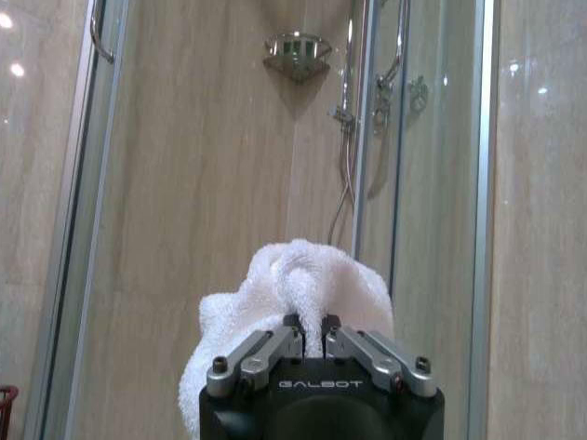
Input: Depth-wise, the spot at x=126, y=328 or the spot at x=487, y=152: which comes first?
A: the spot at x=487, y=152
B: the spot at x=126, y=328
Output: A
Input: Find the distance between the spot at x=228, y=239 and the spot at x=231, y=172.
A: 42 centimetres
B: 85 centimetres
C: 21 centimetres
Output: C
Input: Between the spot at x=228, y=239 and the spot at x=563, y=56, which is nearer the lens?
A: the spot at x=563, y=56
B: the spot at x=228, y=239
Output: A
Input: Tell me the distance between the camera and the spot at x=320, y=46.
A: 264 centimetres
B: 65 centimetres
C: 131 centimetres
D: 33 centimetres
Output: C
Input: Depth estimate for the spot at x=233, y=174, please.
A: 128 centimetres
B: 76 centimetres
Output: A
